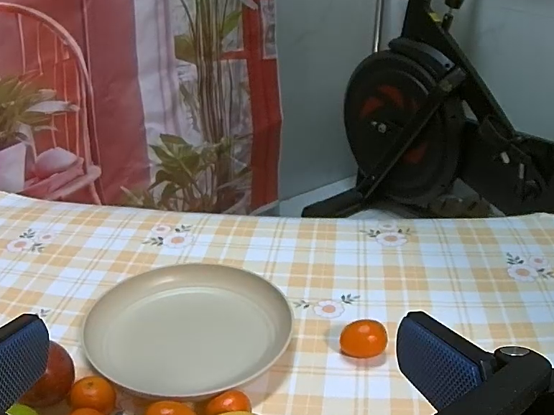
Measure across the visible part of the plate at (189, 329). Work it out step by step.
Physical size ≈ 19.4 cm
Opposite edges: (83, 332), (291, 332)
Size in the image = 291 - 83 = 208 px
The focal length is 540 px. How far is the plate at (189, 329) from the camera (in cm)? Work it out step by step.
Distance = focal length * physical size / size in the image = 540 * 19.4 / 208 = 50.4 cm
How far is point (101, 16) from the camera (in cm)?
92.3
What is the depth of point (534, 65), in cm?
134.9
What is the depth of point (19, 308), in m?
0.55
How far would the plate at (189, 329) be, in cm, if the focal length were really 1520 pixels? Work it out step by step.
Distance = focal length * physical size / size in the image = 1520 * 19.4 / 208 = 141.8 cm
